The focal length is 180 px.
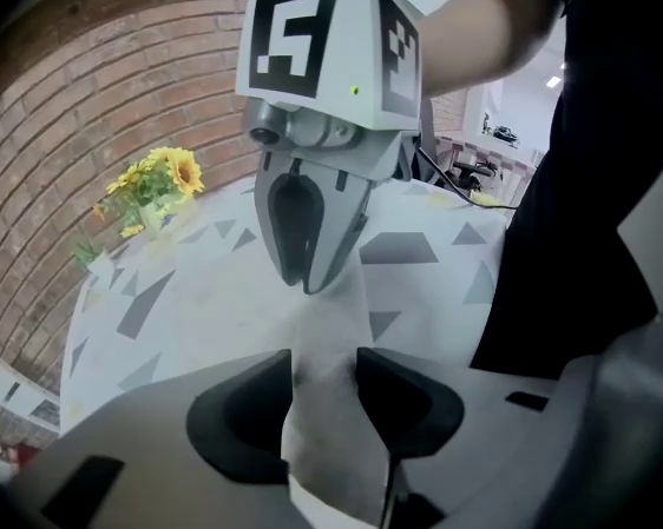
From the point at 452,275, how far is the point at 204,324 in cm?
27.0

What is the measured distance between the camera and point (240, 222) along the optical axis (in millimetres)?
290

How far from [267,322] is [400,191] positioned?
1.066ft

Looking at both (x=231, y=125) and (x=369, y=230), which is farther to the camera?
(x=231, y=125)

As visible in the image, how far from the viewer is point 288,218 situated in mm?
143

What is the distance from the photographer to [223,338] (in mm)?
145

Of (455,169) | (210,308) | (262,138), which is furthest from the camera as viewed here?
(455,169)

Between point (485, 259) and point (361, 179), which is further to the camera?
point (485, 259)

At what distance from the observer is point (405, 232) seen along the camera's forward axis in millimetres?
233

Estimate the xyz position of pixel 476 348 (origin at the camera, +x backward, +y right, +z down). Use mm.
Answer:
(-119, 123, 71)

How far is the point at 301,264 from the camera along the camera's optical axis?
0.155 m

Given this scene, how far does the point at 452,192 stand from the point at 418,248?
0.728 ft

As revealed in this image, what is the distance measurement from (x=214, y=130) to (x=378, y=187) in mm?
436

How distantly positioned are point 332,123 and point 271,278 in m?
0.162

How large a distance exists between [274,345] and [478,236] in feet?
0.973

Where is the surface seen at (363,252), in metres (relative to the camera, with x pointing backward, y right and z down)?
(-0.211, 0.039, -0.014)

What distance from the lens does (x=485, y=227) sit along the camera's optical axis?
230 mm

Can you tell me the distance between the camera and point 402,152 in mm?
88

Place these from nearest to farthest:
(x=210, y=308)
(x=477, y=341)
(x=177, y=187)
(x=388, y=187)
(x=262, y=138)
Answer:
(x=262, y=138) < (x=477, y=341) < (x=210, y=308) < (x=177, y=187) < (x=388, y=187)

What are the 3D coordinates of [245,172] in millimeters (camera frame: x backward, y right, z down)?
(-458, -251, -272)

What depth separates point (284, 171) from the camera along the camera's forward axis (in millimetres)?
114

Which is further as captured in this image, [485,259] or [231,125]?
[231,125]

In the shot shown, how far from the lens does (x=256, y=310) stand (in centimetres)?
16.5
